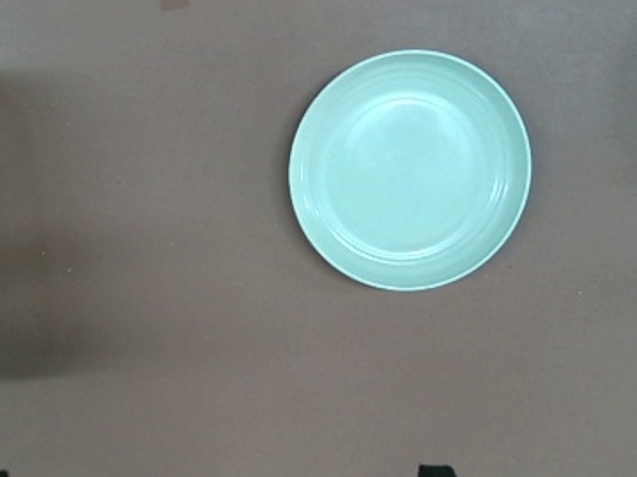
What is the depth value of the surface at column 563, row 378, in inches? A rough figure will do.
=> 25 inches
Would you say the surface at column 607, row 371 lies more than 10 inches from where the camera is? Write 1 for yes and 0 for no.
=> 1
Depth to the surface at column 425, row 223, please. Report lengths in inches. A rough figure will do.
=> 23 inches
depth from camera for the surface at column 540, row 463
Report lengths in inches. A rough figure will do.
=> 26 inches
